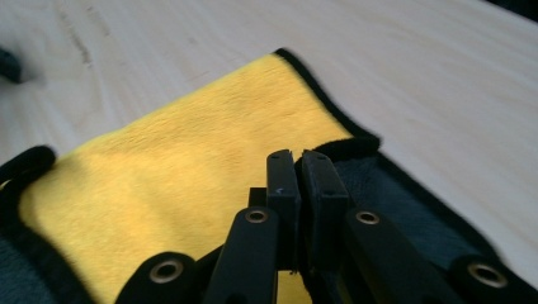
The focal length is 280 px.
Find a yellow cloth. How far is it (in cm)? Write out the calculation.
Pixel: (178, 171)
Edge pixels: (54, 245), (323, 109)
Apparent size = sqrt((323 - 54)^2 + (245 - 109)^2) = 301 px
Real size: about 16.0 cm
Distance from the camera = focal length * real size / apparent size = 280 * 16.0 / 301 = 14.9 cm
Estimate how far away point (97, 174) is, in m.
0.153
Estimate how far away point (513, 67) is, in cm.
21.1
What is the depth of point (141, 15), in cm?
25.9
